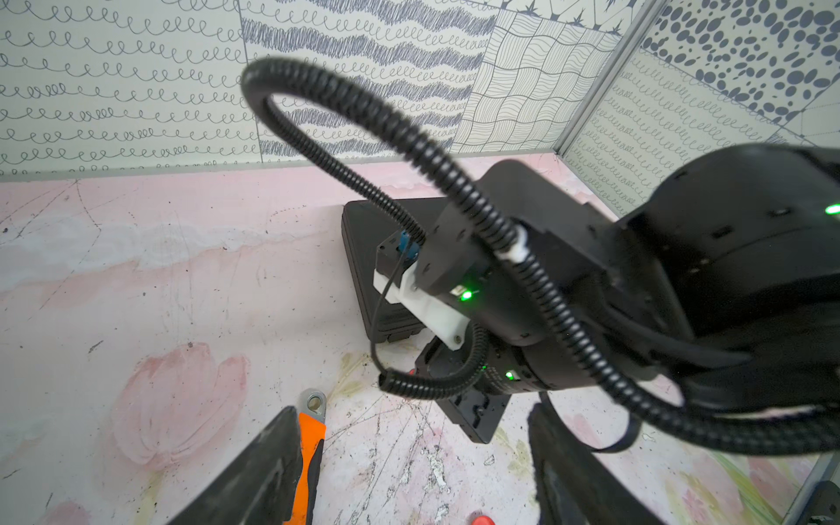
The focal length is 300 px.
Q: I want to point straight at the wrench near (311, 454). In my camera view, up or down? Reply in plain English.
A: The gripper should go down.
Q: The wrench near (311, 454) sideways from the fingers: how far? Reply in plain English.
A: Roughly 96 mm left.
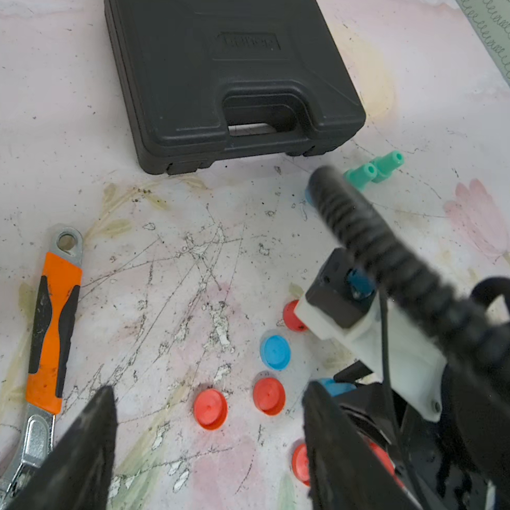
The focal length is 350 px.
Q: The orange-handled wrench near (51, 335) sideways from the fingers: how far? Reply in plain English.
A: Roughly 111 mm left.
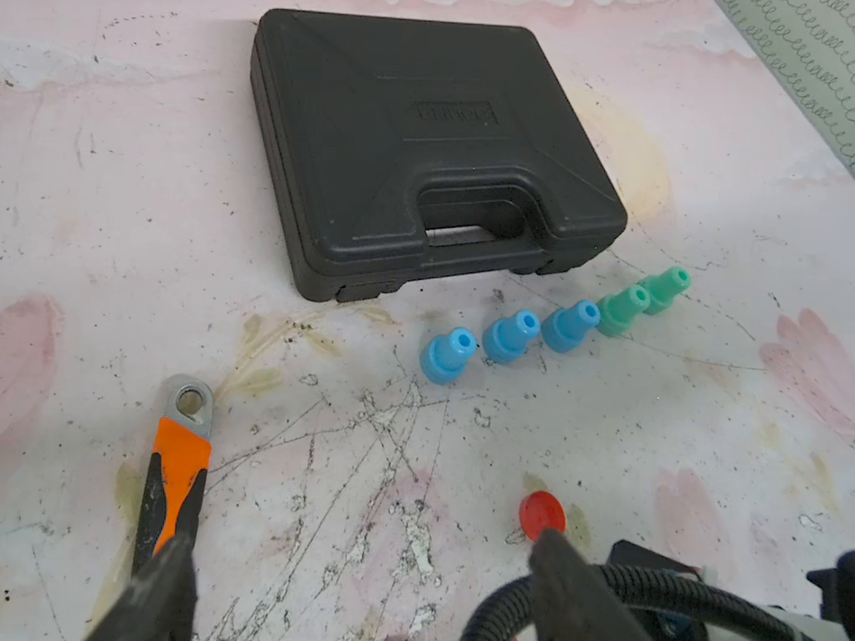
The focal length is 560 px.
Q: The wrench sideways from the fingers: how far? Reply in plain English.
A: Roughly 93 mm left.
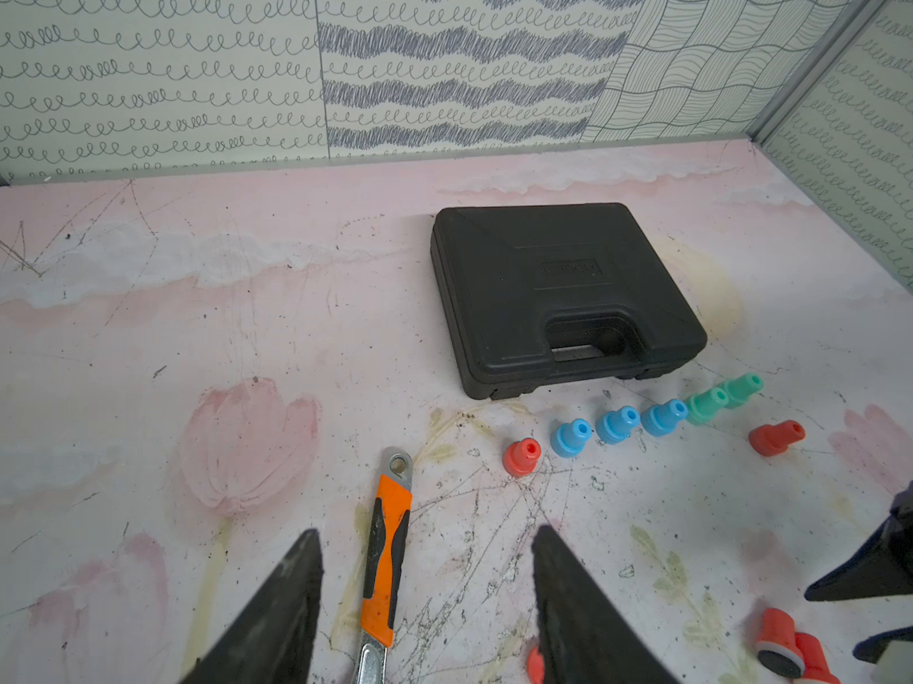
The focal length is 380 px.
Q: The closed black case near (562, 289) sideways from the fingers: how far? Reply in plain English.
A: Roughly 127 mm right.
